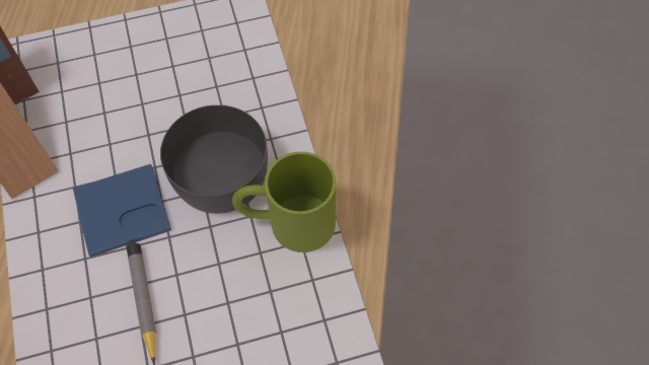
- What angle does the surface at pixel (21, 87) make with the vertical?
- 0 deg
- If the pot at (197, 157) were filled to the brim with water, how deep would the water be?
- 4.8 cm
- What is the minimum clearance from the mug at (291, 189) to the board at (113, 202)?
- 8.1 cm
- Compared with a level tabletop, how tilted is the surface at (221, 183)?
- 0 deg
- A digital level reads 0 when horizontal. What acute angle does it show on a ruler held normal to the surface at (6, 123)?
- 43 deg
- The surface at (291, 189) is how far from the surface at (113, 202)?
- 19.9 cm
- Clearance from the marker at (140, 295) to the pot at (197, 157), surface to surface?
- 6.6 cm
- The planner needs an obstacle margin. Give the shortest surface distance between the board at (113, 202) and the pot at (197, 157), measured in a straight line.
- 1.6 cm
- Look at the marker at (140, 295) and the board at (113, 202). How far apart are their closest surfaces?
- 0.7 cm
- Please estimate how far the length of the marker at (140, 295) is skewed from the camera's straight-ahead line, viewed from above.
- 15 deg
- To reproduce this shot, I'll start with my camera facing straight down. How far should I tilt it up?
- 29 deg
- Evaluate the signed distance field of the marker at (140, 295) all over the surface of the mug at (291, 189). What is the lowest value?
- 11.2 cm
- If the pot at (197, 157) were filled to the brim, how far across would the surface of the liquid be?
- 11.3 cm
